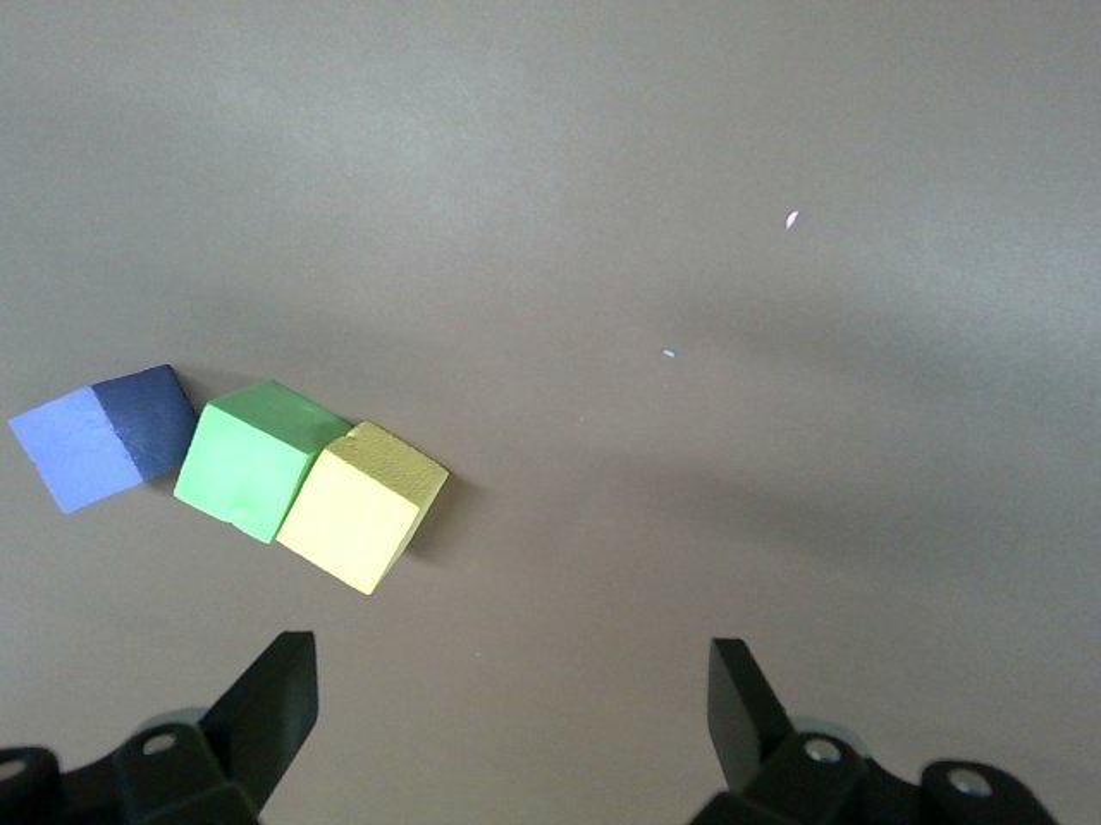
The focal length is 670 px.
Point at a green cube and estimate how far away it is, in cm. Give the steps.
Location: (255, 458)
Endpoints: (222, 519), (292, 392)
Apparent size = √((292 - 222)² + (519 - 392)²) = 145 px
Physical size ≈ 8.0 cm
Depth = focal length × physical size / apparent size = 670 × 8.0 / 145 = 37.0 cm
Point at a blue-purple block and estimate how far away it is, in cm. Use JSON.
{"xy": [105, 435], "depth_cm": 35.7}
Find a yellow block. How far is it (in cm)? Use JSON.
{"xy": [363, 507], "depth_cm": 34.8}
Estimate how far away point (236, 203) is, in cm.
37.2
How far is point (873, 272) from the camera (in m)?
0.339
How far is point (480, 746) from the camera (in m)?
0.452
